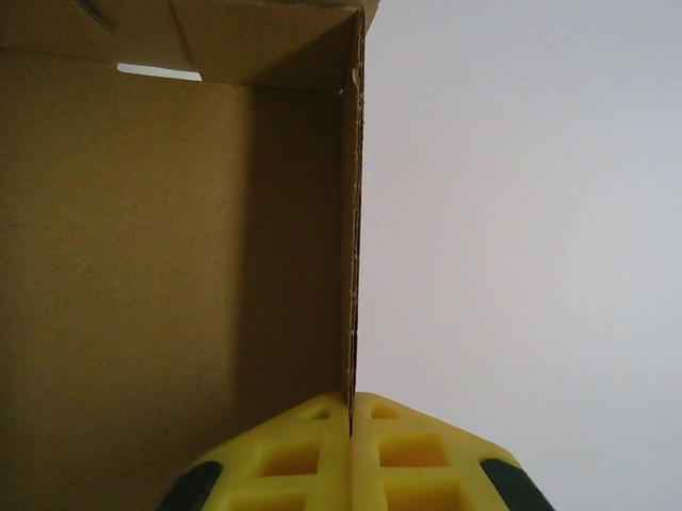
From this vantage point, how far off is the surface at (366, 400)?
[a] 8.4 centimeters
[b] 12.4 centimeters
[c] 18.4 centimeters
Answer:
a
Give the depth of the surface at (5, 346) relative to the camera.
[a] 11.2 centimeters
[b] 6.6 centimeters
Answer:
a
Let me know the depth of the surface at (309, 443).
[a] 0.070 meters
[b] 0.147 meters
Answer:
a
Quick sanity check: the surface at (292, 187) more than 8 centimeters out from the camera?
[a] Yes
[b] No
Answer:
a
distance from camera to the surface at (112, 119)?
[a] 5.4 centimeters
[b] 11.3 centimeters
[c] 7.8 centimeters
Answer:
b
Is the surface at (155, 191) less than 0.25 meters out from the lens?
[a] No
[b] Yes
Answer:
b
